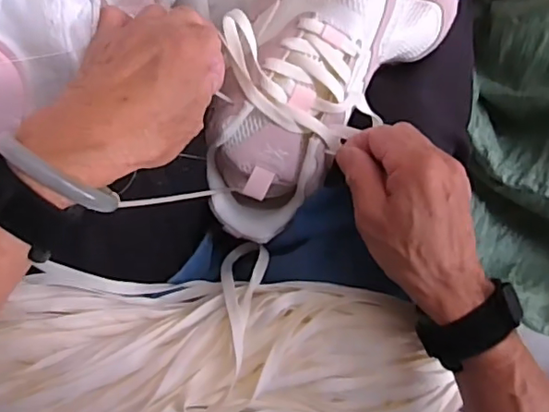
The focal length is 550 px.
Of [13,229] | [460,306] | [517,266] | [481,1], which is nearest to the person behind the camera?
[13,229]

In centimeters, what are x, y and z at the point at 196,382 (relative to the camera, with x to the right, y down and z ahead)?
(-5.4, 11.9, 37.7)

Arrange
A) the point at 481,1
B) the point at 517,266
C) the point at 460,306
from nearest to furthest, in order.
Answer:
the point at 460,306
the point at 481,1
the point at 517,266

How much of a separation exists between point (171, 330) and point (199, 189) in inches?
4.00

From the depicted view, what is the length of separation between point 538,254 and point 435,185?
625 millimetres

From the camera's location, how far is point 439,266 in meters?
0.329

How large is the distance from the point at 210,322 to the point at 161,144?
154 mm

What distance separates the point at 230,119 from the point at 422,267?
14.9 cm

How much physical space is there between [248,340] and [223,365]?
0.024 m

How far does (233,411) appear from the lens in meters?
0.381

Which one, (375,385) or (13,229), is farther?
(375,385)

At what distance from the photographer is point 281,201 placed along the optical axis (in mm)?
427

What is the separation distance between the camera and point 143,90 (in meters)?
0.266

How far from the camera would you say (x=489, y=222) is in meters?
0.846

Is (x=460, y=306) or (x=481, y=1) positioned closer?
(x=460, y=306)

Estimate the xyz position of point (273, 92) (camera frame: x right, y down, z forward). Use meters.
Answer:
(-0.002, -0.073, 0.358)

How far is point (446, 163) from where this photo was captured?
338 mm

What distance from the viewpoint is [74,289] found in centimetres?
35.9

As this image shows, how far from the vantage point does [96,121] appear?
0.253m

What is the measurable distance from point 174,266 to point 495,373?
21.6cm

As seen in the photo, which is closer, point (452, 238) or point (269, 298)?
point (452, 238)

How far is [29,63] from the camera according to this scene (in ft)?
0.990

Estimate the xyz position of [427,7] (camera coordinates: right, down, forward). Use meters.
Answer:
(0.116, -0.153, 0.438)
